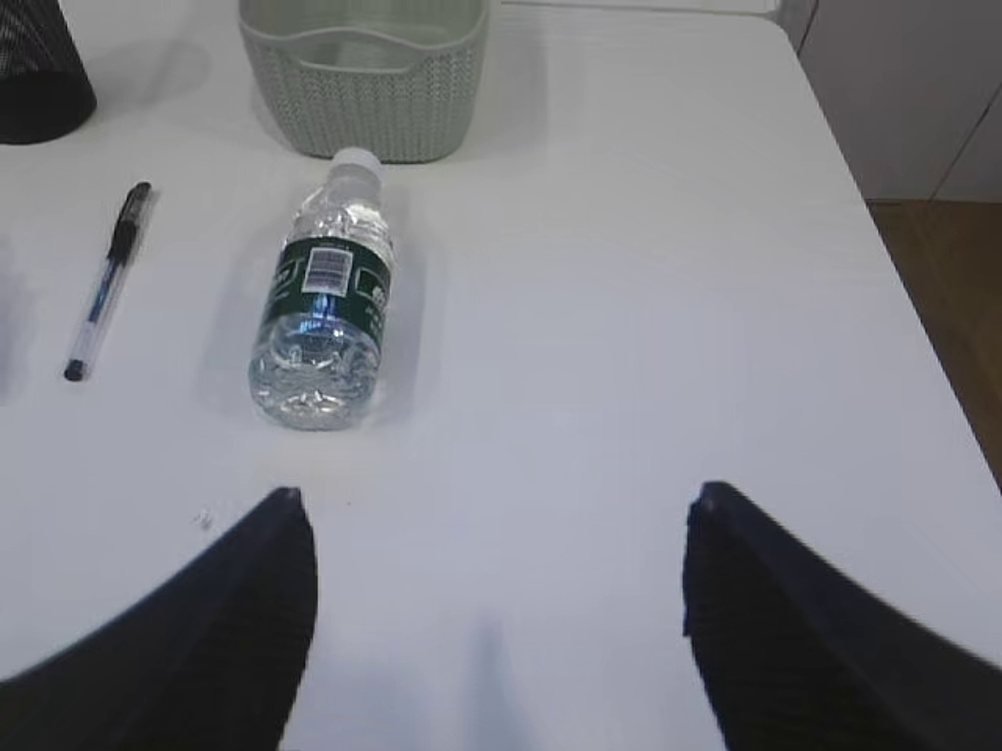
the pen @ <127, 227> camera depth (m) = 0.465
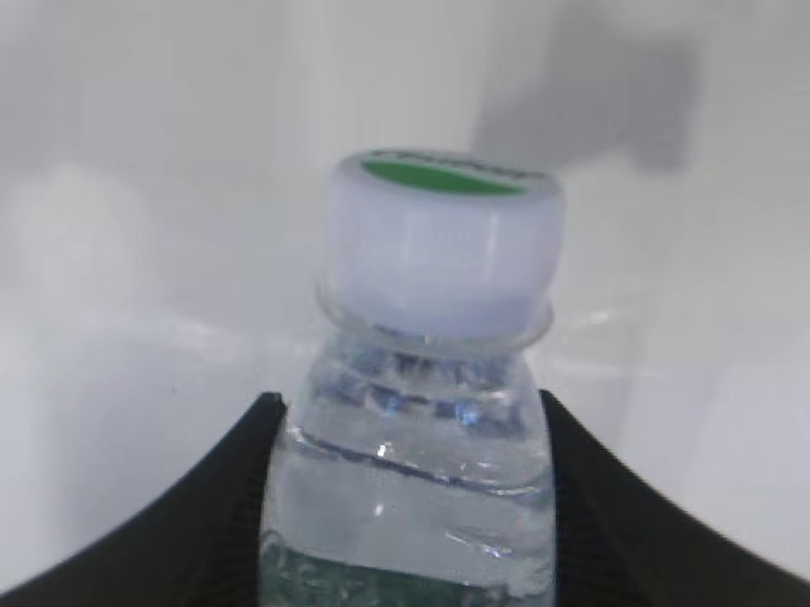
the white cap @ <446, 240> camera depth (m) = 0.134
